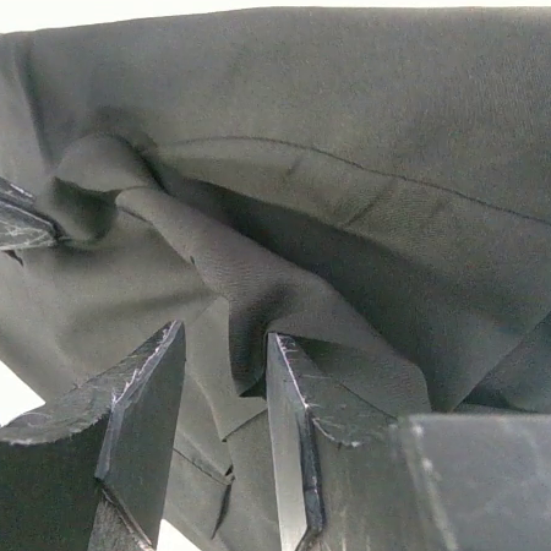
[INFO] forward reach from the fingertips to the black fabric seen at (387, 184): 3.2 cm.
[INFO] side offset from the jaws to the black fabric seen at (387, 184): Right: 4.9 cm.
